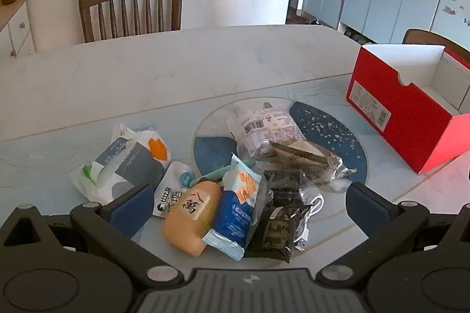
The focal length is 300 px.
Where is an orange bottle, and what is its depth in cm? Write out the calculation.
Location: (192, 218)
Opposite edges: (170, 209), (213, 221)
Span in the image = √((213 − 170)² + (221 − 209)²) = 45 px
Real span ≈ 4.0 cm
Distance = focal length × real span ÷ span in the image = 300 × 4.0 ÷ 45 = 26.7 cm
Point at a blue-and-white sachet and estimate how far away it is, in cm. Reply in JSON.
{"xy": [235, 208], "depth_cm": 27.0}
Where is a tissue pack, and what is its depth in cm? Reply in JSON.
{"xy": [122, 164], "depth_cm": 29.8}
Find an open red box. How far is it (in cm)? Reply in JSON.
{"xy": [425, 108], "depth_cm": 36.7}
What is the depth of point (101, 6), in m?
1.032
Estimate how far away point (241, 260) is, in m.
0.272
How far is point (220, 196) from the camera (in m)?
0.278
